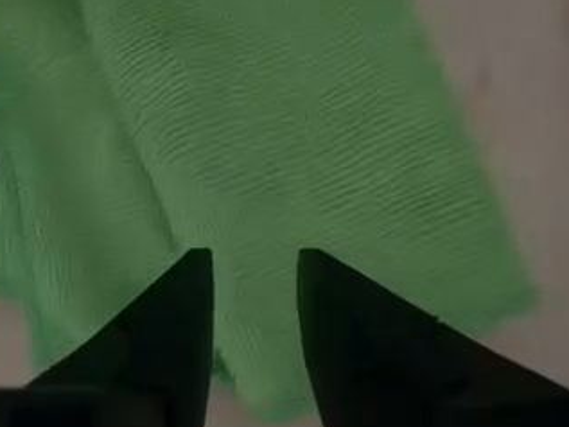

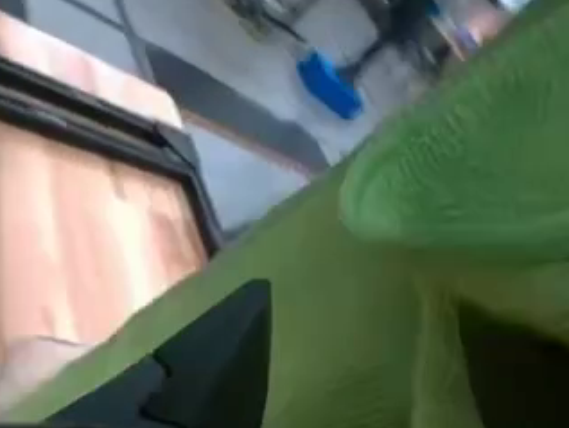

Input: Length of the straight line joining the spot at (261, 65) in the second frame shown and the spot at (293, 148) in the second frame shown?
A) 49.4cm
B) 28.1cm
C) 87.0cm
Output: C
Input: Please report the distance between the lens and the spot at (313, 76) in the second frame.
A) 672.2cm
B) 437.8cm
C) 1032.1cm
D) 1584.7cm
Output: B
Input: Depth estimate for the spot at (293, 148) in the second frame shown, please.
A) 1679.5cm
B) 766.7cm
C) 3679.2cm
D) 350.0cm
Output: D
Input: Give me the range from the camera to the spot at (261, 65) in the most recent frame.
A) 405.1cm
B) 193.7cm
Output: A
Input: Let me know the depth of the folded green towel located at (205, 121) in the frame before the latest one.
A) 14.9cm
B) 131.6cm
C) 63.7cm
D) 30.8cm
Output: A
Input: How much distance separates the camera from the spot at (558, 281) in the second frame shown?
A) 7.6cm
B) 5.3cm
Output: A
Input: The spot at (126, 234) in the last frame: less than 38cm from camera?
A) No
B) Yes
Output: A
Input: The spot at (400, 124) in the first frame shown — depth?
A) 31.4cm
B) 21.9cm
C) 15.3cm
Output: C
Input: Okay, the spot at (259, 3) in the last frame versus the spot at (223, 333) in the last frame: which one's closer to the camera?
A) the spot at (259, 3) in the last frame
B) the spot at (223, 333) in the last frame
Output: B
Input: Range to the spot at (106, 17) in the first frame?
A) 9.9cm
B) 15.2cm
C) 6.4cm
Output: B
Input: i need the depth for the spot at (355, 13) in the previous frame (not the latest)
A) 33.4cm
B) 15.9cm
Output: B
